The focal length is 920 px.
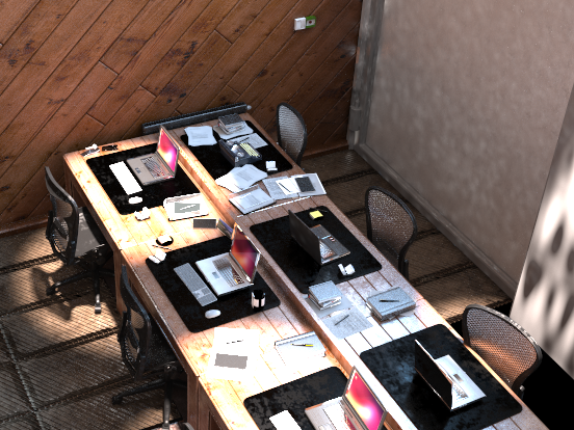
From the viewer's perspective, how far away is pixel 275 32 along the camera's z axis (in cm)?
815

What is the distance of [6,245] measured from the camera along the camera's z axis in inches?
308

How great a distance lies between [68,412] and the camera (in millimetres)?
6420

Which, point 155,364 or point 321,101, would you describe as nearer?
point 155,364

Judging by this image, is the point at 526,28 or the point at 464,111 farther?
the point at 464,111

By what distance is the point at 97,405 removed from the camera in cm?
649

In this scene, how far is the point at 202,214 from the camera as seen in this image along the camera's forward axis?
7.09 metres

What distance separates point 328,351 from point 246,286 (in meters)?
0.77

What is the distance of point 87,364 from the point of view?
22.3ft

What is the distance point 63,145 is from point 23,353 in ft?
6.08

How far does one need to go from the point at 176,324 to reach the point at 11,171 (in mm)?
2422

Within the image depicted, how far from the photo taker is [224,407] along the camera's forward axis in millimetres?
5597

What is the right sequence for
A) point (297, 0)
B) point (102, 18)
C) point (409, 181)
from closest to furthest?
point (102, 18) → point (297, 0) → point (409, 181)

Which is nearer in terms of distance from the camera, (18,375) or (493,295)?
(18,375)

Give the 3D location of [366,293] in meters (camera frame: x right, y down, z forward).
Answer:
(0.56, 0.55, 6.51)

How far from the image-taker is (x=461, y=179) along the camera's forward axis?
26.2ft

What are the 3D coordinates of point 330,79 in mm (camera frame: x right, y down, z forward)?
(411, -1296, 8786)

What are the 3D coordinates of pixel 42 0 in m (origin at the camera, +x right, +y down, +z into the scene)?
(-1.86, -1.63, 6.92)

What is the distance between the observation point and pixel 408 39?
8138mm

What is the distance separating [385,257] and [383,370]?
150 cm

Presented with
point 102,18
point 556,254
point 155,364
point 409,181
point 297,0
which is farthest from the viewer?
point 409,181

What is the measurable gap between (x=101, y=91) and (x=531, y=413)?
423 cm

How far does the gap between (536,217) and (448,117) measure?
3.99 ft
